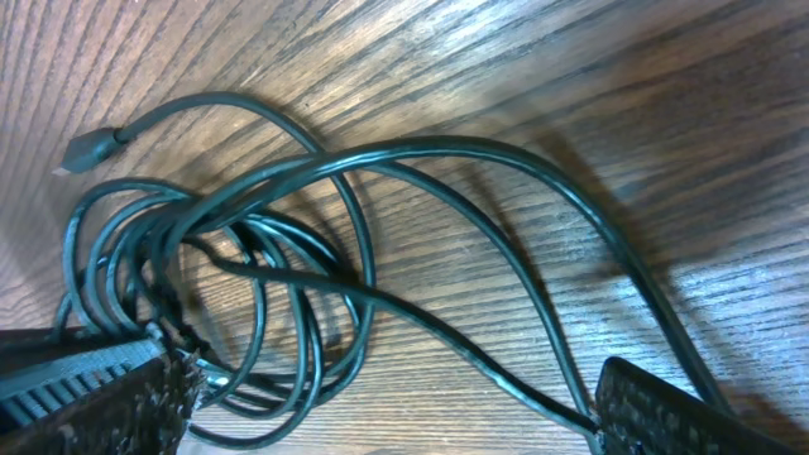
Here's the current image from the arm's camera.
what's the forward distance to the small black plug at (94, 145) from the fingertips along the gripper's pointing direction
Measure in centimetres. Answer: The small black plug at (94, 145) is 9.8 centimetres ahead.
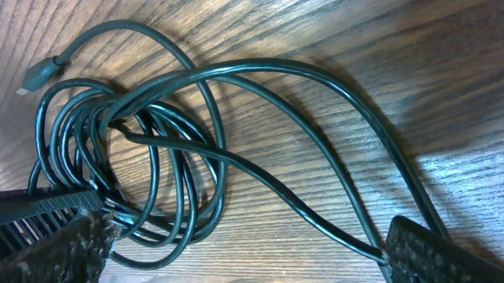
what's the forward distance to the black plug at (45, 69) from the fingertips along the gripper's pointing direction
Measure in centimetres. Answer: The black plug at (45, 69) is 9.4 centimetres ahead.
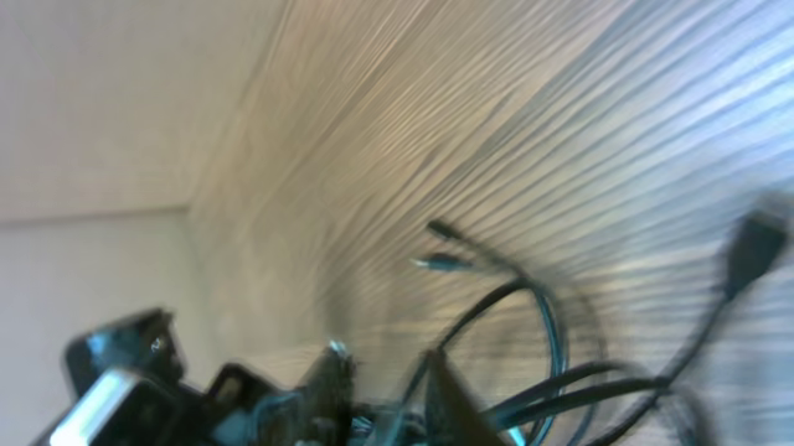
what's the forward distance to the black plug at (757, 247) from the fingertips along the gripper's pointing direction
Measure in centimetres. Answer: The black plug at (757, 247) is 8.0 centimetres ahead.
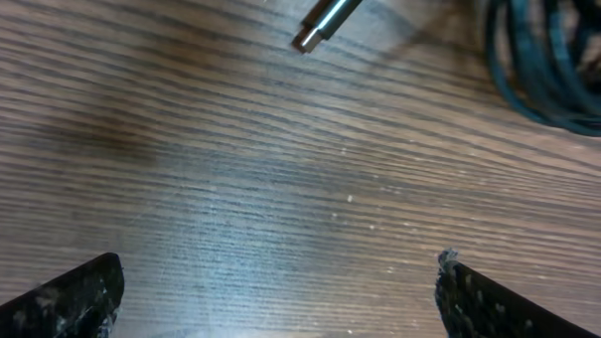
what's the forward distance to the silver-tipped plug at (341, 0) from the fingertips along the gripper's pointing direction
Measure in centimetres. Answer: The silver-tipped plug at (341, 0) is 4.9 centimetres ahead.
